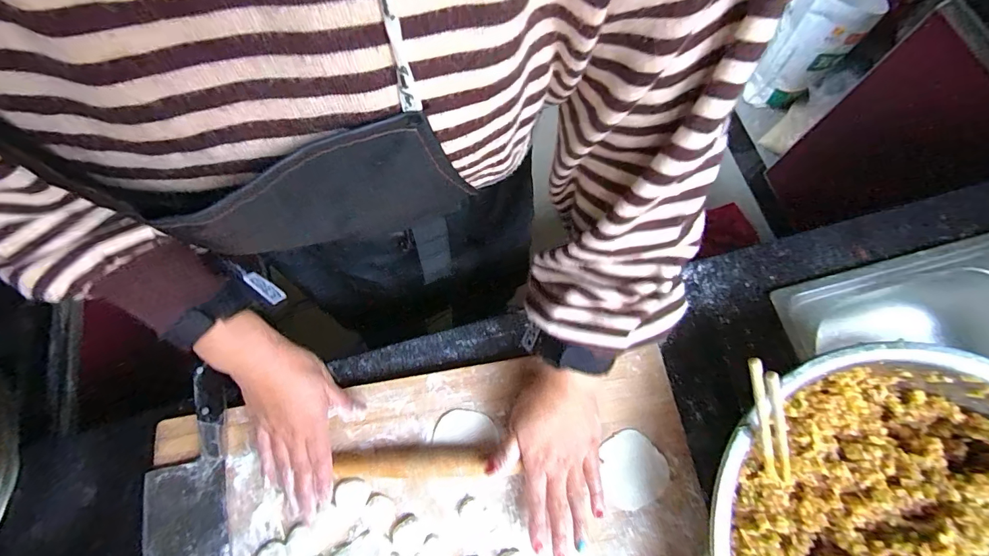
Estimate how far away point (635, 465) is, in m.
0.431
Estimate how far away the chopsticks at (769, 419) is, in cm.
34.6
